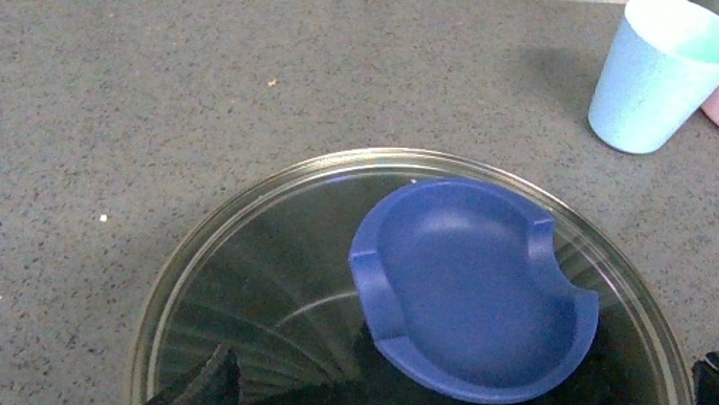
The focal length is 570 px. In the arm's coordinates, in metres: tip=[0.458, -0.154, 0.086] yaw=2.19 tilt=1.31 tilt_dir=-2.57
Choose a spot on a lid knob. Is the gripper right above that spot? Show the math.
Lid knob: at (472, 292)
Going straight down, the gripper lands at: (442, 404)
Error right in the image ≈ 0.010 m
Error up in the image ≈ 0.033 m
Image right, in the arm's axes = (cos(yaw), sin(yaw)) = (cos(2.19), sin(2.19)) = (-0.580, 0.814)
Image up, in the arm's axes = (-sin(yaw), cos(yaw)) = (-0.814, -0.580)
Move = error right * image right + error up * image up = 0.010 * (-0.580, 0.814) + 0.033 * (-0.814, -0.580) = (-0.033, -0.011) m
New position = tip + move = (0.458, -0.154) + (-0.033, -0.011) = (0.425, -0.165) m
Distance to move = sqrt((-0.033)^2 + (-0.011)^2) = 0.035 m
Lined up (within 0.02 m)? 0.035 >= 0.02, so no
